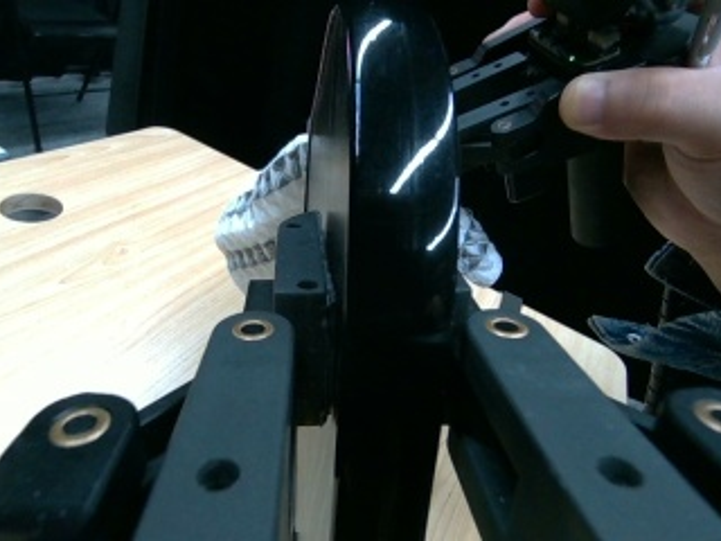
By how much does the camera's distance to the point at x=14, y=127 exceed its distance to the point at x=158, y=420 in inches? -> 67 in
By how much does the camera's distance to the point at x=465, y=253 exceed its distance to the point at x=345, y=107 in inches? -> 5 in
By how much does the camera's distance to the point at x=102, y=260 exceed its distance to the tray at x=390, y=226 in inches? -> 12 in
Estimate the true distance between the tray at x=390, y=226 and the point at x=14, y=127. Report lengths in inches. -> 88 in
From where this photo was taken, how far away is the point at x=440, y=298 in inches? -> 3 in
